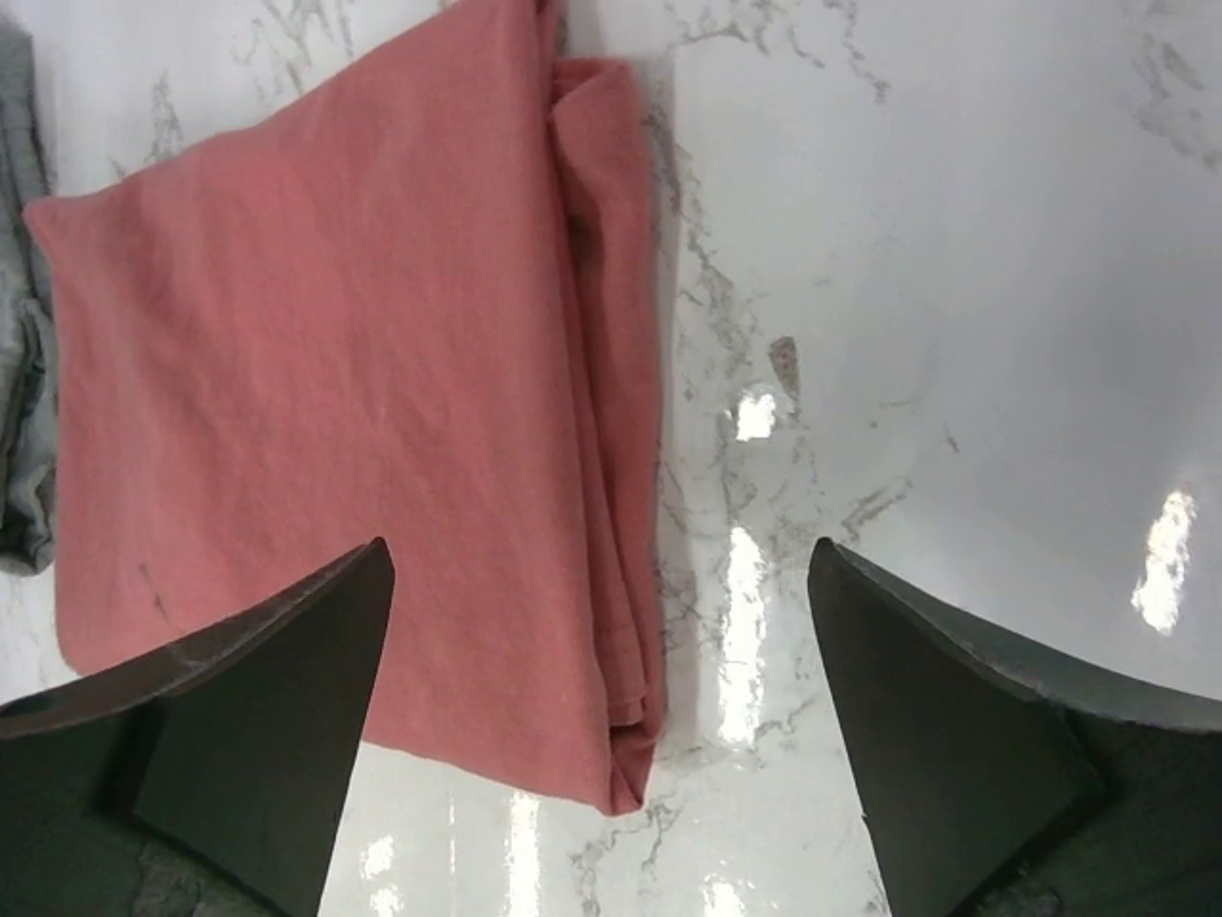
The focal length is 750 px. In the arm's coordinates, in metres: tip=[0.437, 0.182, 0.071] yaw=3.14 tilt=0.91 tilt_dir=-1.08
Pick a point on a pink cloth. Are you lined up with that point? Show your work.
Pink cloth: pixel (350, 323)
Where the gripper would land if lowered straight down: (709, 521)
Error right in the image ≈ -0.100 m
Error up in the image ≈ 0.054 m
Image right, in the arm's axes = (cos(yaw), sin(yaw)) = (cos(3.14), sin(3.14)) = (-1.000, 0.002)
Image up, in the arm's axes = (-sin(yaw), cos(yaw)) = (-0.002, -1.000)
Move = error right × image right + error up × image up = -0.100 × (-1.000, 0.002) + 0.054 × (-0.002, -1.000) = (0.100, -0.054) m
Target = tip + move = (0.437, 0.182) + (0.100, -0.054) = (0.537, 0.128) m
Length of the move = √(0.100² + (-0.054)²) = 0.114 m
Lined up (within 0.02 m)? 0.114 ≥ 0.02, so no
